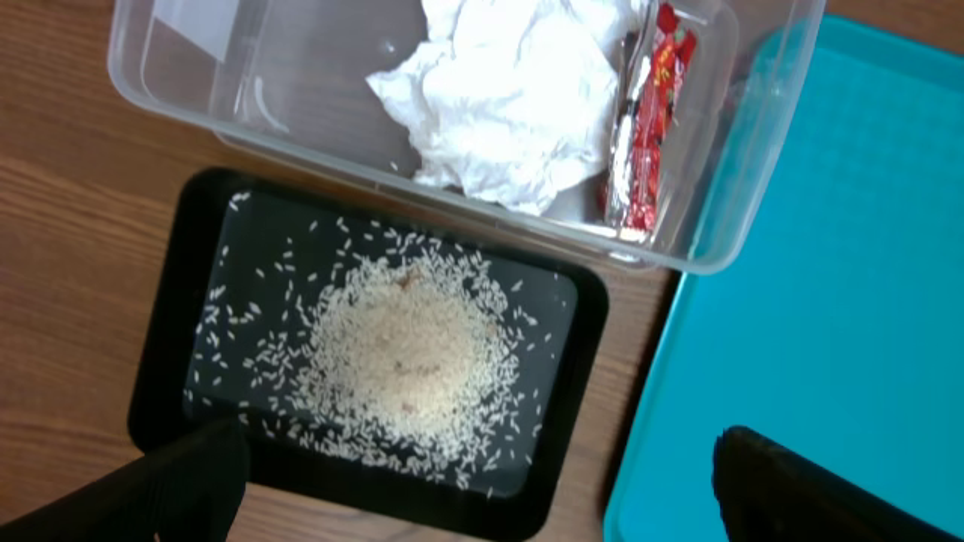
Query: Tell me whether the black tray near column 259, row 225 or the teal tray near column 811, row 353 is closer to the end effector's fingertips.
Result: the black tray
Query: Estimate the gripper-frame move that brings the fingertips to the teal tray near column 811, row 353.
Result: right 23.5 cm, down 13.3 cm, forward 21.7 cm
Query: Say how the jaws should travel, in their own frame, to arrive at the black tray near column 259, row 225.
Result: left 15.1 cm, down 4.4 cm, forward 23.9 cm
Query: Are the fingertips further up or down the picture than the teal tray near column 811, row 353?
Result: down
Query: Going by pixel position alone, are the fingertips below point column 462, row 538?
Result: no
